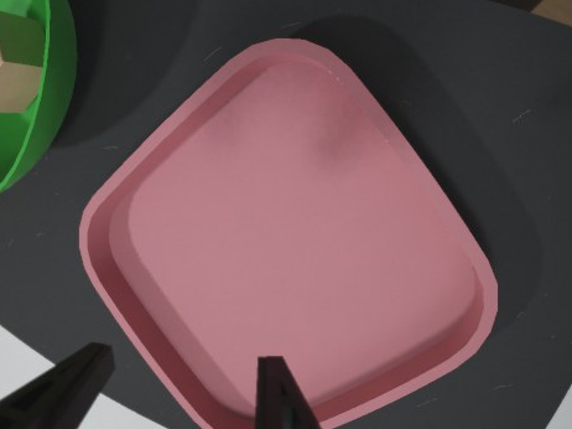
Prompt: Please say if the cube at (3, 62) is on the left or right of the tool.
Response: left

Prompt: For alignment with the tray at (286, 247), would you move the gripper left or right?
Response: right

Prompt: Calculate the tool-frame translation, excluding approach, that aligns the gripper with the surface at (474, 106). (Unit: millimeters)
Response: 126 right, then 79 up

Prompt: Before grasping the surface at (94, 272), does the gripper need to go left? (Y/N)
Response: Y.

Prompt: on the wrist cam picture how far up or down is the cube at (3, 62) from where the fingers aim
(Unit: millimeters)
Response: 112 up

